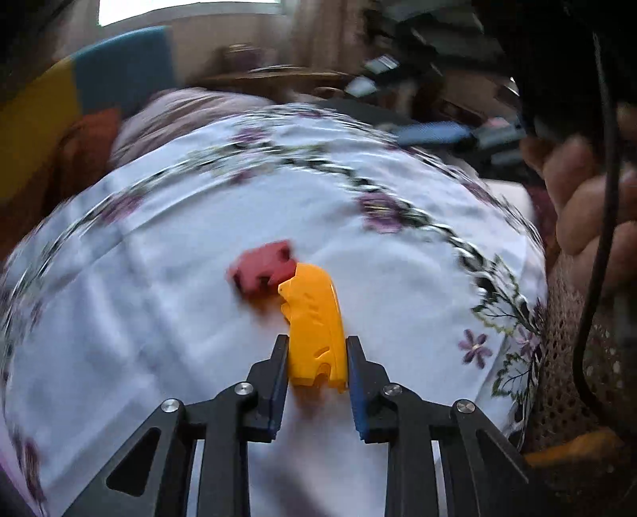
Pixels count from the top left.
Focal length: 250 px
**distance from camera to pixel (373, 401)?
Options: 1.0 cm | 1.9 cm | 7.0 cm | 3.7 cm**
7.0 cm

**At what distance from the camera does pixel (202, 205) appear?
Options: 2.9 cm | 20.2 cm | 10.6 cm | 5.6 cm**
20.2 cm

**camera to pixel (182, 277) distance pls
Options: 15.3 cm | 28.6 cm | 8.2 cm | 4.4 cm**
15.3 cm

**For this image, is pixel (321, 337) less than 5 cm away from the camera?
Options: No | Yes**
No

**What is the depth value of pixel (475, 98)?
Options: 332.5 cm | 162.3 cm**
162.3 cm

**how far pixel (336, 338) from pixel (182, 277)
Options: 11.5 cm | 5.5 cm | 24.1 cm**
11.5 cm

